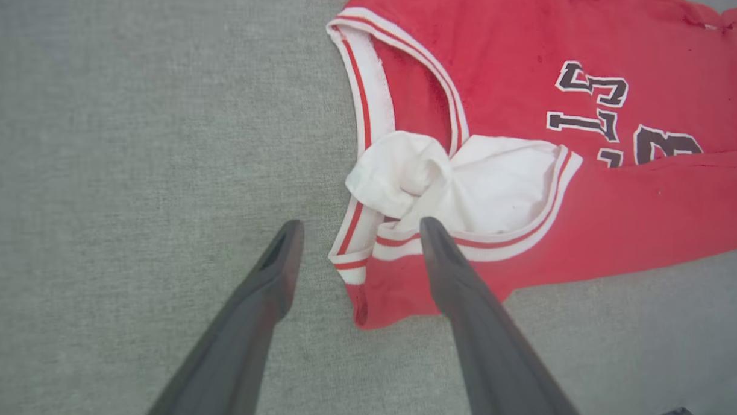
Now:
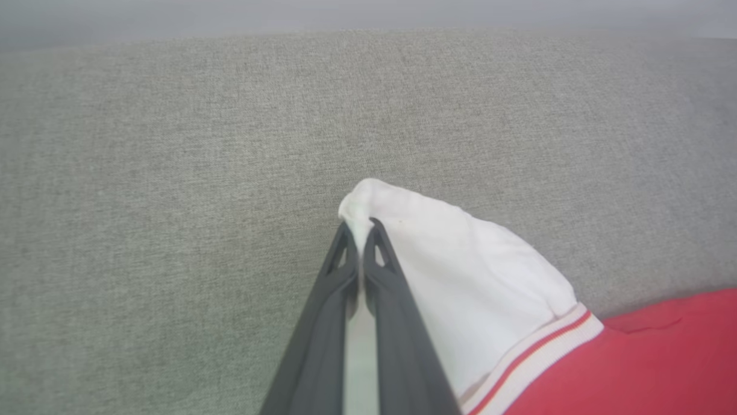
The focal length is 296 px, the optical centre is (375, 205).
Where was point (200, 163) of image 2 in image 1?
out of view
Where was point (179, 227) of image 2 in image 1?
out of view
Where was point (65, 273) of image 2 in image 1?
out of view
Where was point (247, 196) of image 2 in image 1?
out of view
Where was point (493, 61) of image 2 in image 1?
out of view
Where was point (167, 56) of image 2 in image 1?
out of view
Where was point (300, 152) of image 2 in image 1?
out of view
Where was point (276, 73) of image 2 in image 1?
out of view
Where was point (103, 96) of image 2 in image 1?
out of view
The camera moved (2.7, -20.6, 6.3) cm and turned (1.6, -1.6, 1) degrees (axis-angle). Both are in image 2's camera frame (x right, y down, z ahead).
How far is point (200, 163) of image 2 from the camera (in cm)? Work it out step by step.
In image 1: out of view, so can't triangulate
Estimated depth: about 16.1 cm
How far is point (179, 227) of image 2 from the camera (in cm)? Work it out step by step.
In image 1: out of view, so can't triangulate
Estimated depth: about 14.9 cm
